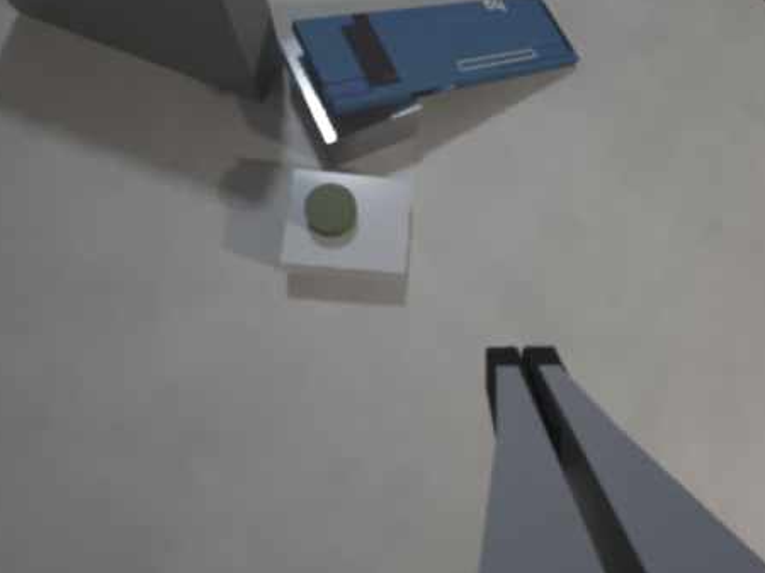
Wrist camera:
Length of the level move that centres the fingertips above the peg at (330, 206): 117mm
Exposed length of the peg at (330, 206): 12mm
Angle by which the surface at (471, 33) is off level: 14°
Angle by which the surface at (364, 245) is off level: 0°
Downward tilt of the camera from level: 78°
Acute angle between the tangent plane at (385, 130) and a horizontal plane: 89°
